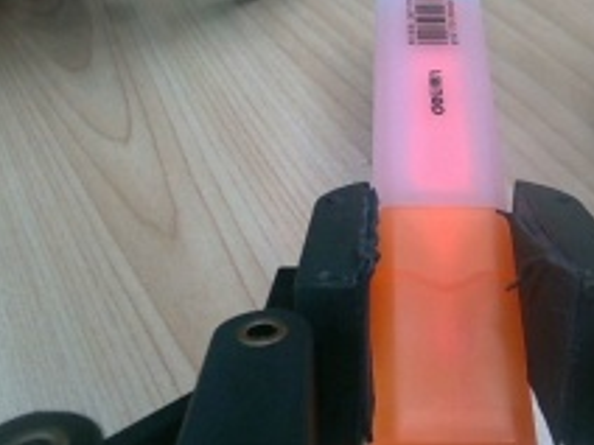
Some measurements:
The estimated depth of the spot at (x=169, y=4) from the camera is 0.223m.
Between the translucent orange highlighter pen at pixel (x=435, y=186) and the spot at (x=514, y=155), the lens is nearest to the translucent orange highlighter pen at pixel (x=435, y=186).
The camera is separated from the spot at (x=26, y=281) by 0.168m.
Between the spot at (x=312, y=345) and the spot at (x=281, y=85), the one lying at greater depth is the spot at (x=281, y=85).
